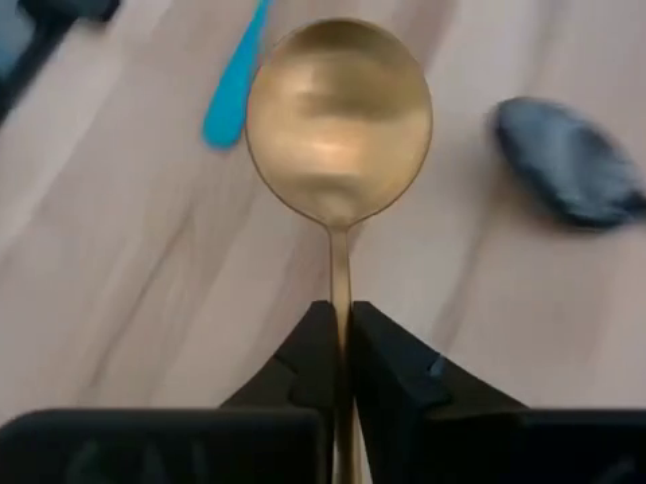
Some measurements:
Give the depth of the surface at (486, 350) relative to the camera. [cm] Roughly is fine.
Approximately 16cm

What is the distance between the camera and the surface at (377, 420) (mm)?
Approximately 78mm

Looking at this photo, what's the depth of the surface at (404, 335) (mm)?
Approximately 84mm

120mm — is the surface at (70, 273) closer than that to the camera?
No

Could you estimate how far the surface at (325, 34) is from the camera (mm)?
Approximately 111mm

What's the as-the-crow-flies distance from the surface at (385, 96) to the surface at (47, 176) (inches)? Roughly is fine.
Approximately 6in

